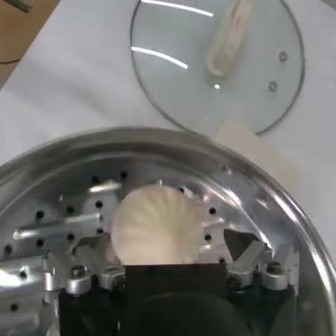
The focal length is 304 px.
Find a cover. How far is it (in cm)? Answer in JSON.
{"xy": [216, 58], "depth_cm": 41.7}
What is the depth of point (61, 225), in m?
0.247
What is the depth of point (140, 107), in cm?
43.4
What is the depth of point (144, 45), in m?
0.442
